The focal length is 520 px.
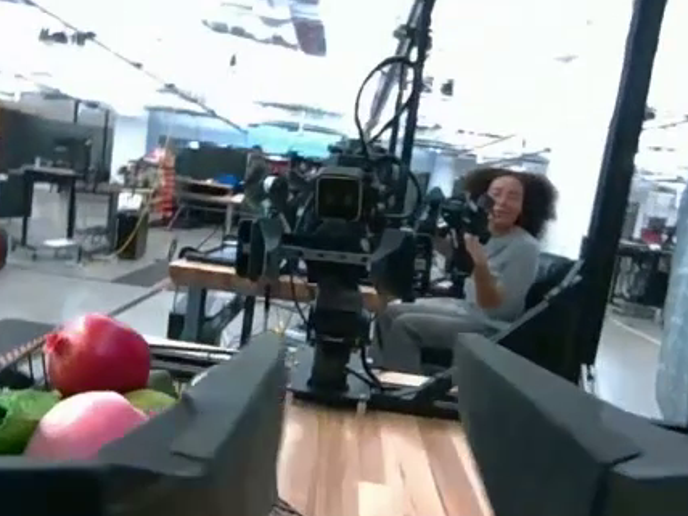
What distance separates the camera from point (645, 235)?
14.944 ft

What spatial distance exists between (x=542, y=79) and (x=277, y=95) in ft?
8.066

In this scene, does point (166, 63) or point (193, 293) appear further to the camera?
point (166, 63)

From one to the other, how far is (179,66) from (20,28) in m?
1.496

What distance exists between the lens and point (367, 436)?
0.675 meters

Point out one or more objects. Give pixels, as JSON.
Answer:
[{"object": "person", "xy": [499, 272]}]

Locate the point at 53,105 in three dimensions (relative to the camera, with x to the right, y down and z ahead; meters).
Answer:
(-2.839, -1.494, 5.022)

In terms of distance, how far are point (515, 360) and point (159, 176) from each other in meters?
5.570

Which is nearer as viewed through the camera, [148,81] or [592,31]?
[592,31]

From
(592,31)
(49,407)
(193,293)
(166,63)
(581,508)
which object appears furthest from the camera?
(166,63)

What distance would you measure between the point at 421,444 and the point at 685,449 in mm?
655

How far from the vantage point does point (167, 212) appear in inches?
208.89

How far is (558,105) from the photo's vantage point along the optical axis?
468.4 centimetres

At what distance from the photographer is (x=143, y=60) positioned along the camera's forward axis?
5.028m

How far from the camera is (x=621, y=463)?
58mm

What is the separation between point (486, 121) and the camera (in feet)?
15.648

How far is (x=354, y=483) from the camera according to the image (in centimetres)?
56.2

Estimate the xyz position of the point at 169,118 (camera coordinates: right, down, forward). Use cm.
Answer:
(-174.3, -139.5, 517.4)
